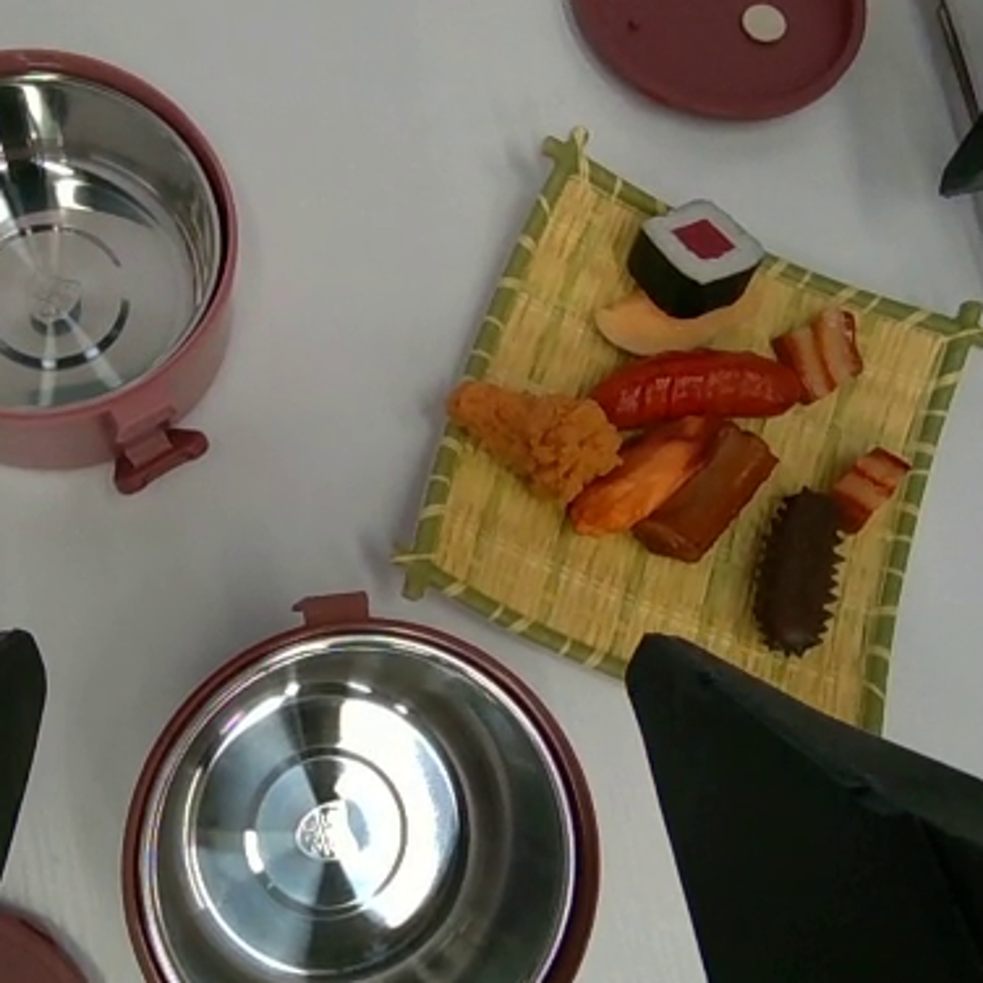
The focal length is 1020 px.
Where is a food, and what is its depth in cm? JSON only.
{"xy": [558, 443], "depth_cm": 39.8}
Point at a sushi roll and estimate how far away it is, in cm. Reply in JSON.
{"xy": [694, 260], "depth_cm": 41.9}
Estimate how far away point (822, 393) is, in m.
0.447
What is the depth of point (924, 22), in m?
0.518
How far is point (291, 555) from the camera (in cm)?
41.4
